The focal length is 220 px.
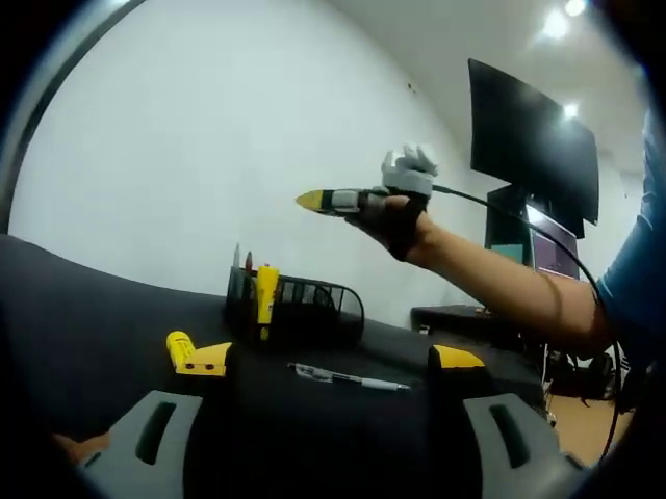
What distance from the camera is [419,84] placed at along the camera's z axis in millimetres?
1351

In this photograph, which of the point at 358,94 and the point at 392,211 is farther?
the point at 358,94

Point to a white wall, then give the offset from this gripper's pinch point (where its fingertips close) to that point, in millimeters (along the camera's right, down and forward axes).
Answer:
(208,146), offset (-356, -337, 362)

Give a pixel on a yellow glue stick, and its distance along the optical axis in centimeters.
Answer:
(267, 291), 28.7 centimeters

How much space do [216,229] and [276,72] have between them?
2.012 feet

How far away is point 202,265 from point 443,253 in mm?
552

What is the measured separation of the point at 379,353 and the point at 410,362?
2.19 inches

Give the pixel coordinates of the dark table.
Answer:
(94, 322)

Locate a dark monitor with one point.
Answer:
(531,135)

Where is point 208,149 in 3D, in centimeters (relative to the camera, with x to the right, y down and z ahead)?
(-35.7, -27.7, 48.7)

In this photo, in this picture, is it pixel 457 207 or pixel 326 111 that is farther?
pixel 457 207

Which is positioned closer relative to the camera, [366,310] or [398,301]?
[366,310]

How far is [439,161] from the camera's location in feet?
4.671

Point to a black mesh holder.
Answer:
(312, 310)

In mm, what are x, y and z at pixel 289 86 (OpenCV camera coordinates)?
(-179, -606, 642)

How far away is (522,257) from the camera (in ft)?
2.282

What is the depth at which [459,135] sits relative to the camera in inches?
68.63

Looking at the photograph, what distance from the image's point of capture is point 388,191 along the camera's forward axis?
10.36 inches

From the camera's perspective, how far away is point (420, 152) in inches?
9.54

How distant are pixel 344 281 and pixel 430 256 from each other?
2.028ft

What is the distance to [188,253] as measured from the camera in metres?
0.476

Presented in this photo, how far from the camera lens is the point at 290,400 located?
15.8 centimetres

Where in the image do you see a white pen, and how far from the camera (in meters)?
(349, 379), 0.213 meters
